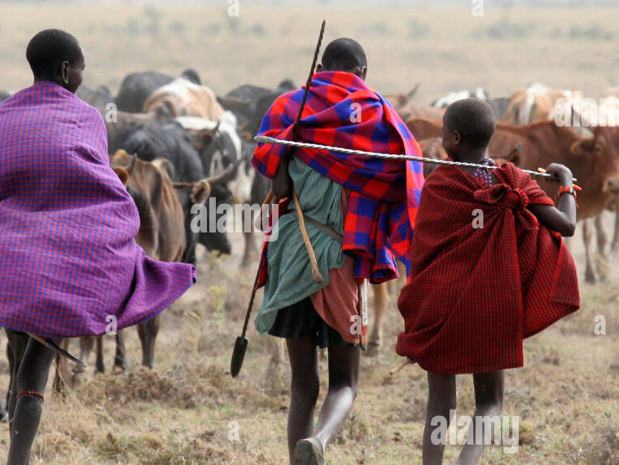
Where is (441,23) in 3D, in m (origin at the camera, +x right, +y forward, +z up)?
(5.94, 59.41, 9.39)

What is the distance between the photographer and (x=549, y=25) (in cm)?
6026

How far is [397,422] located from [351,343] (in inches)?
101

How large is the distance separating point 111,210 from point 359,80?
116 centimetres

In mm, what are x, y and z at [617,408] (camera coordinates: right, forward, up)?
(1799, 7734, -1027)

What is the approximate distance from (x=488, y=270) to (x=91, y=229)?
1.54m

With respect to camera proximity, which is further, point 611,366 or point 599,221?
point 599,221

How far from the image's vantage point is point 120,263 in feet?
16.9

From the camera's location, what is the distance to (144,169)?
8.76 m

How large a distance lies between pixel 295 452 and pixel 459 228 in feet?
3.47

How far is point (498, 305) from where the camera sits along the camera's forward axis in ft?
16.3

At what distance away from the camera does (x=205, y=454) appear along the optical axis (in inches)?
248

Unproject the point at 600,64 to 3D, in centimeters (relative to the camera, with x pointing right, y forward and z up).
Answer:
(947, 4332, 545)

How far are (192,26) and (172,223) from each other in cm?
4436

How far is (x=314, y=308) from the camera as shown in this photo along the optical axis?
17.2 feet

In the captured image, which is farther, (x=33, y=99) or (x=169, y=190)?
(x=169, y=190)

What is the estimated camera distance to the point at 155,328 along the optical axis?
918 centimetres

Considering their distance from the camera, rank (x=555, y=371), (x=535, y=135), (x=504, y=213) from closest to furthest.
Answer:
(x=504, y=213) < (x=555, y=371) < (x=535, y=135)

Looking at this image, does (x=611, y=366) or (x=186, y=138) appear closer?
(x=611, y=366)

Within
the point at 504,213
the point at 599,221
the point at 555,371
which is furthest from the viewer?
the point at 599,221

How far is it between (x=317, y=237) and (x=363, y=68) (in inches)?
30.2

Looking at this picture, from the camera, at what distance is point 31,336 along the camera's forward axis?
505cm

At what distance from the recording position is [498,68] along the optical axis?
138 feet
